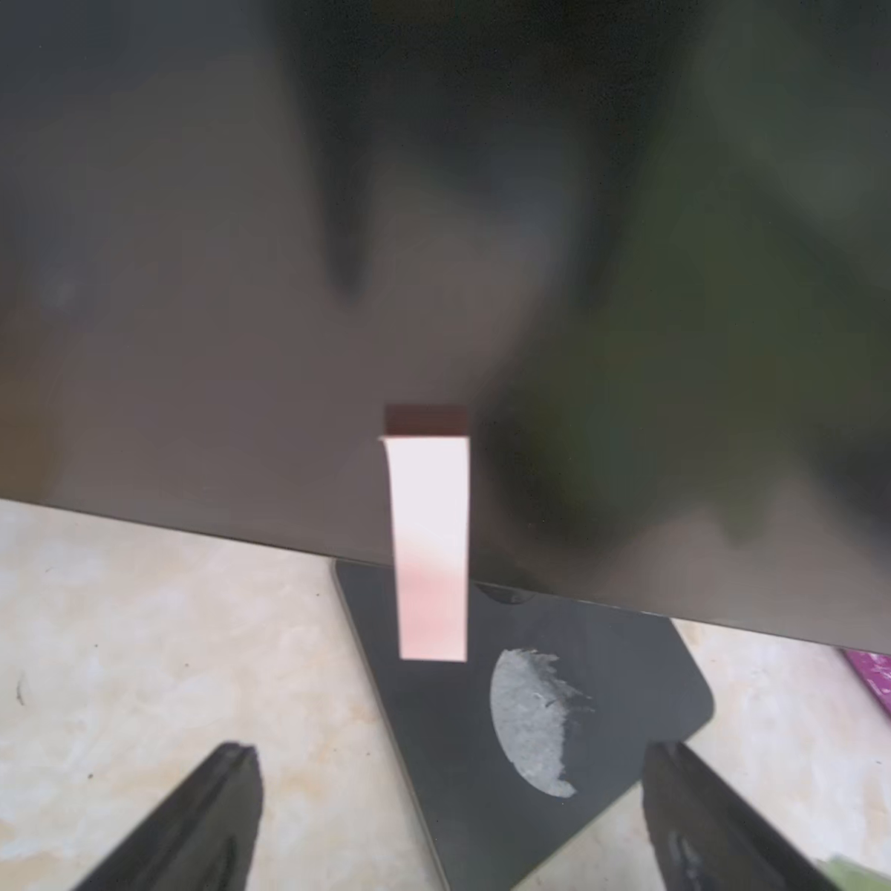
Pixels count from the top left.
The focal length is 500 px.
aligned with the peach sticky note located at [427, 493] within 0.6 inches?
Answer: no
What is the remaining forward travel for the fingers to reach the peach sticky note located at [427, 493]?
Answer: 3.9 centimeters
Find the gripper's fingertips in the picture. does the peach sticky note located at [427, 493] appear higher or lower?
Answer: higher
